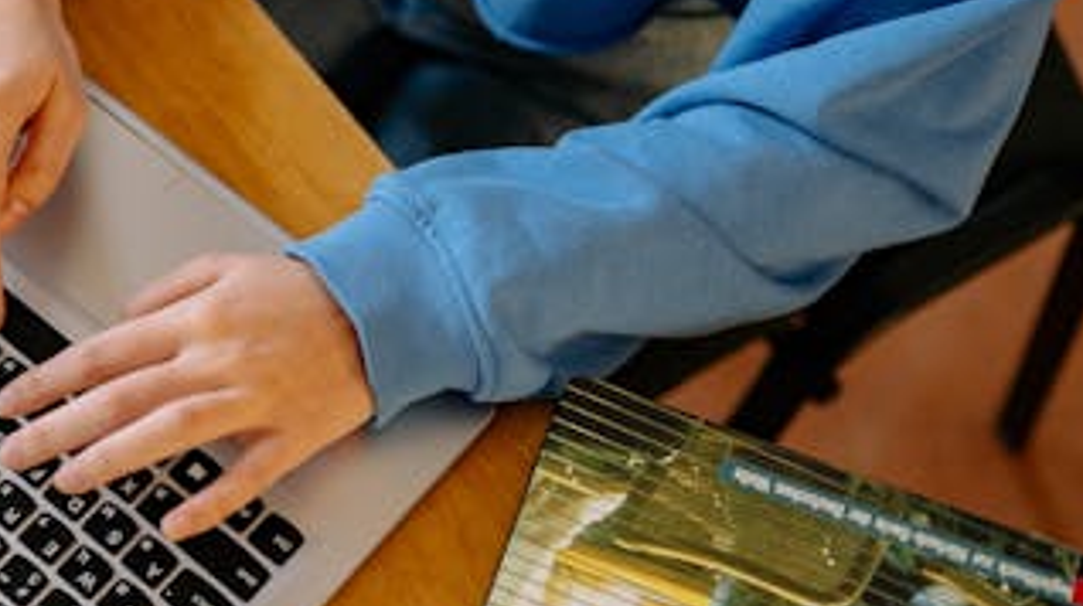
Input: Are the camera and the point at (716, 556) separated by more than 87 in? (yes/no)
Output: No.
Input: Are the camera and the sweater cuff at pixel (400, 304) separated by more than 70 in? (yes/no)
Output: No.
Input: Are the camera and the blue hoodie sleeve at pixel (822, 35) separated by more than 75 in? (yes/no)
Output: No.
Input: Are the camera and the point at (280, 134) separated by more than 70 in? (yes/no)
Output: No.
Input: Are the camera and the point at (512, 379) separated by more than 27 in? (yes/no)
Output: Yes.
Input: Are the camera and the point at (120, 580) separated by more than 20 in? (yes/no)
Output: Yes.
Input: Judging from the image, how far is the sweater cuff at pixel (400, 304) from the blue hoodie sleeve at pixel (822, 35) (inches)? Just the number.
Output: 8.2
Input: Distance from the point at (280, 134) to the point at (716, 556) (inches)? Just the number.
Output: 9.6
